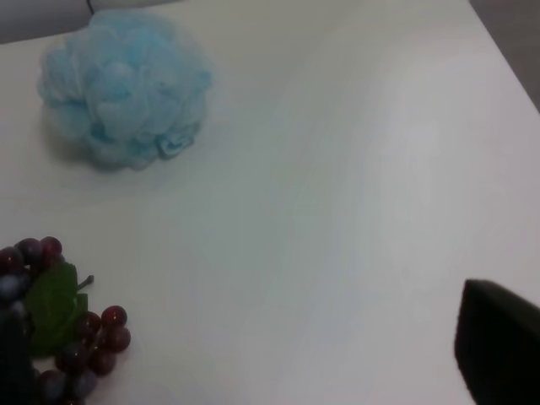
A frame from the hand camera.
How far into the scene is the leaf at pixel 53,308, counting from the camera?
Approx. 364 millimeters.
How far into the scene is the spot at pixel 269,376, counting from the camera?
Approx. 359 millimeters.
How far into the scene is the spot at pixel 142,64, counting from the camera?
Approx. 409 millimeters.
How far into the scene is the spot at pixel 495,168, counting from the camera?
Approx. 445 millimeters.
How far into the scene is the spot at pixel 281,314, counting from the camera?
Approx. 385 millimeters.
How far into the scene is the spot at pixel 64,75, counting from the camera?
Approx. 412 millimeters.
